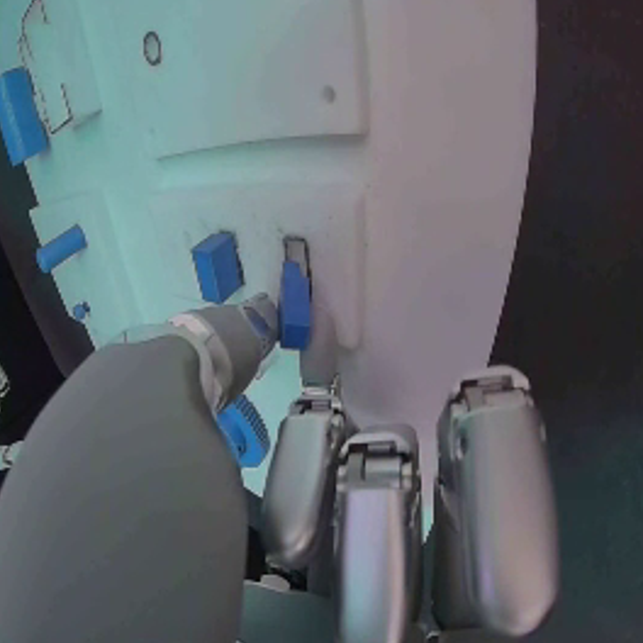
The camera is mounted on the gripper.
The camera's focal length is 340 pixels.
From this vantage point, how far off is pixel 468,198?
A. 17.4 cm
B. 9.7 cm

B

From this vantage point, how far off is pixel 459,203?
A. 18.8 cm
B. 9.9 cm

B

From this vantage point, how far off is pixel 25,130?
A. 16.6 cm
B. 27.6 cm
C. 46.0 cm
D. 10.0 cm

A

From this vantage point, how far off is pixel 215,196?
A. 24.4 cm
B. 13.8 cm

B

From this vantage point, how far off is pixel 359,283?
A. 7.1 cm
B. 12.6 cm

B

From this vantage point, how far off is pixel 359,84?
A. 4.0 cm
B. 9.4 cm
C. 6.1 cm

B

